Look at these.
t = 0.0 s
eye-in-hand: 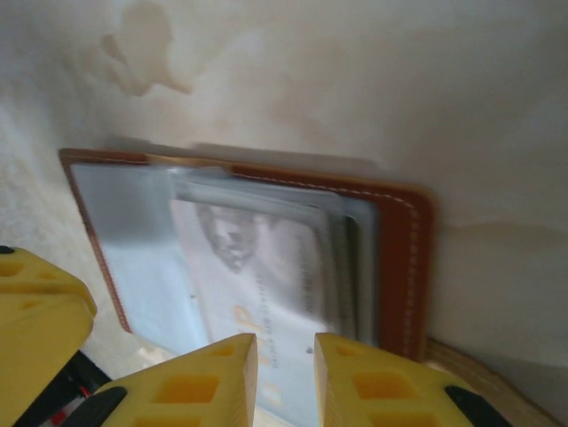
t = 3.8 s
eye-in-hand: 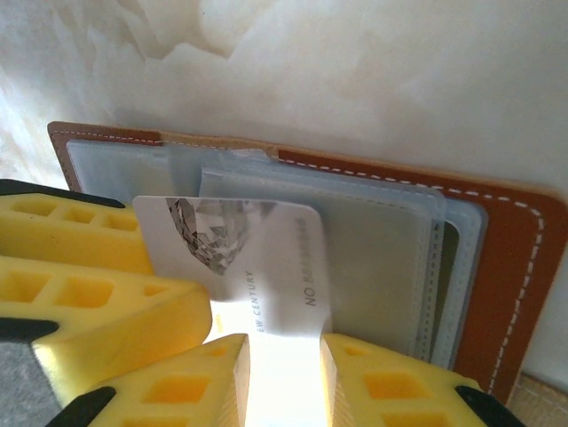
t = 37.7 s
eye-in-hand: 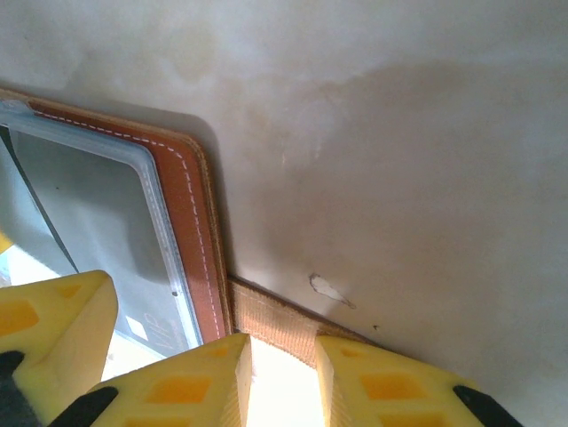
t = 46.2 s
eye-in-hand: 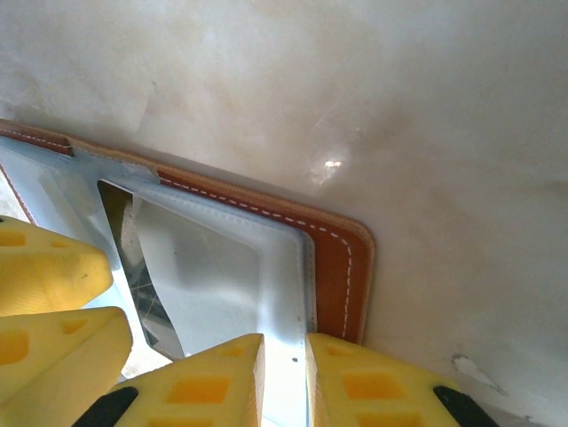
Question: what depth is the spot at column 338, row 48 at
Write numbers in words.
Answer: Fifty-three millimetres

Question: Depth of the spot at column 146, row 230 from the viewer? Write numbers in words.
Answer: One hundred one millimetres

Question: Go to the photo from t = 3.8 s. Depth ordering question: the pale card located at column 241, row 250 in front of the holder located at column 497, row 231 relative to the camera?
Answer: No

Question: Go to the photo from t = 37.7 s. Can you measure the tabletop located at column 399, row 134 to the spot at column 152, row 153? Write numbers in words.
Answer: Fifty millimetres

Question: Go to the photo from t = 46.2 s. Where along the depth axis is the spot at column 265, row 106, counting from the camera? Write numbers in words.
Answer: Sixty-six millimetres

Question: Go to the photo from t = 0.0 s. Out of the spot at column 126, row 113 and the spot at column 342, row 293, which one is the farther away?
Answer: The spot at column 126, row 113

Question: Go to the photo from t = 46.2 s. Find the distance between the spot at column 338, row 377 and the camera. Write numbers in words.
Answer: Sixty-seven millimetres

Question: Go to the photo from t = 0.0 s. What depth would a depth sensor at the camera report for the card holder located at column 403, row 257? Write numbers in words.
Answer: Seventy-nine millimetres

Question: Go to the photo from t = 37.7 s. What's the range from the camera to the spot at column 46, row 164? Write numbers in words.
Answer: Ninety-three millimetres

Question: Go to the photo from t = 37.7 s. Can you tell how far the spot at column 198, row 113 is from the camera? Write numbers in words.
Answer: Seventy millimetres

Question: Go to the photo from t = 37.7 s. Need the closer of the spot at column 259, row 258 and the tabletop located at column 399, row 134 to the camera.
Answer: The tabletop located at column 399, row 134

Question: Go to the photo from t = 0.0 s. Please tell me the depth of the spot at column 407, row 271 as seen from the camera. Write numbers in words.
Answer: Eighty millimetres

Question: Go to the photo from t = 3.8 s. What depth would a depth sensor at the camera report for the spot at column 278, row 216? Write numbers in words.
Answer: Seventy-eight millimetres

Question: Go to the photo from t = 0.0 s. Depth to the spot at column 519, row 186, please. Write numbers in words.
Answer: Sixty-three millimetres

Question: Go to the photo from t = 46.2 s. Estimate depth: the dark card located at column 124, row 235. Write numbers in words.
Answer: One hundred ten millimetres

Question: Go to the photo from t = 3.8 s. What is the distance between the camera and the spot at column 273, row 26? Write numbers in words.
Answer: Seventy-four millimetres

